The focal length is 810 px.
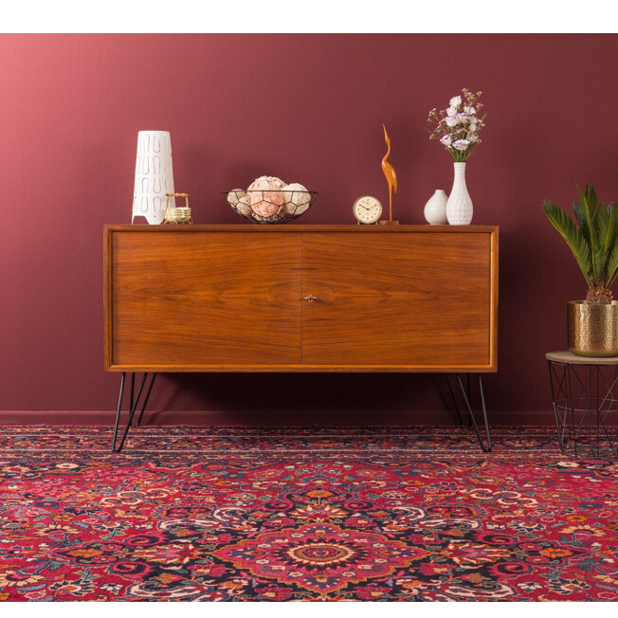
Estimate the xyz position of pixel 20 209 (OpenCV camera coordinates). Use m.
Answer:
(-1.39, -0.48, 3.91)

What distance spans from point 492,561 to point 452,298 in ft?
4.63

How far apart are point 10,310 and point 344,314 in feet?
5.55

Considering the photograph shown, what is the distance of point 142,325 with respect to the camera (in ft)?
11.1

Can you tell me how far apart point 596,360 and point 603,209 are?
0.64m

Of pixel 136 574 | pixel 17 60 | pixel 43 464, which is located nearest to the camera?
pixel 136 574

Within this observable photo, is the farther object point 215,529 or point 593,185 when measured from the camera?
point 593,185

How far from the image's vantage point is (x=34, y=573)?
208 centimetres

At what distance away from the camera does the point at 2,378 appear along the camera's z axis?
3.95 meters

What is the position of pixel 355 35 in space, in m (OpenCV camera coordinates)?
(0.22, -1.30, 3.88)

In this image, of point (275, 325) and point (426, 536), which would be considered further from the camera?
point (275, 325)

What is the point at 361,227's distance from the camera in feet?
11.0

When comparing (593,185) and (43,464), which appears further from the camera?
(593,185)

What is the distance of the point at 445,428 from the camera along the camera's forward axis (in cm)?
386

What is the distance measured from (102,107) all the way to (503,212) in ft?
6.53

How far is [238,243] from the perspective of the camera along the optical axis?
337cm

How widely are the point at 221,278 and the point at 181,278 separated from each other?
0.17m

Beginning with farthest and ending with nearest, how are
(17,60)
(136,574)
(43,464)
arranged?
1. (17,60)
2. (43,464)
3. (136,574)

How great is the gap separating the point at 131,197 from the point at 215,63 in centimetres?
76

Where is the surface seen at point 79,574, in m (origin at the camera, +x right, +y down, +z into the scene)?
(-0.59, 0.68, 2.07)

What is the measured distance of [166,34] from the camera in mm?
3873

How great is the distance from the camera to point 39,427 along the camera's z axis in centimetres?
390

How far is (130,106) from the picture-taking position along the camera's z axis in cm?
389
